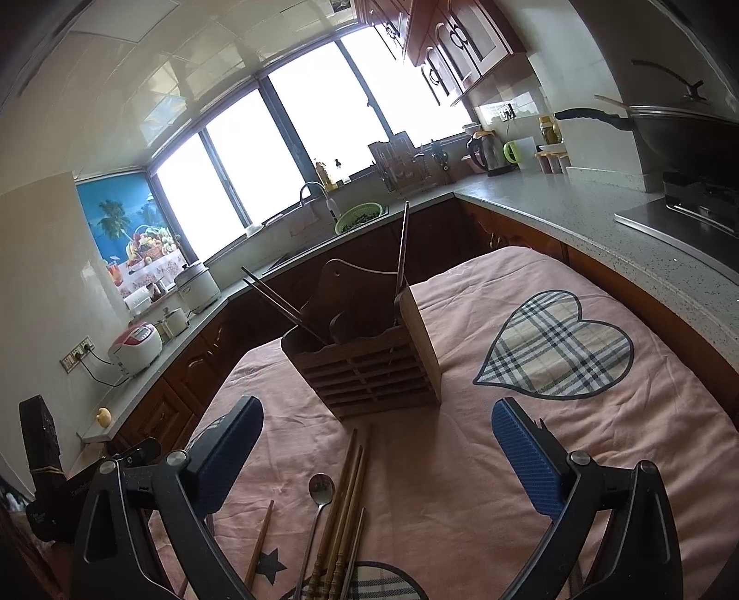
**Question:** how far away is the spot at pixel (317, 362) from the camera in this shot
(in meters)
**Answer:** 0.295 m.

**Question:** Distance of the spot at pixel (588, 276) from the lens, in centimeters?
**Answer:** 39.0 cm.

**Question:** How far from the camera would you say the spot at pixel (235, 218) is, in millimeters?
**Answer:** 1950 mm.

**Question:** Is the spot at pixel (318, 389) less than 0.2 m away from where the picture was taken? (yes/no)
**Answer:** No.

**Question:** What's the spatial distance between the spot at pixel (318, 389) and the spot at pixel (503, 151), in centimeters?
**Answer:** 135.3 cm.

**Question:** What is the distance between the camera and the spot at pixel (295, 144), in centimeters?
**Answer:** 166.7 cm.

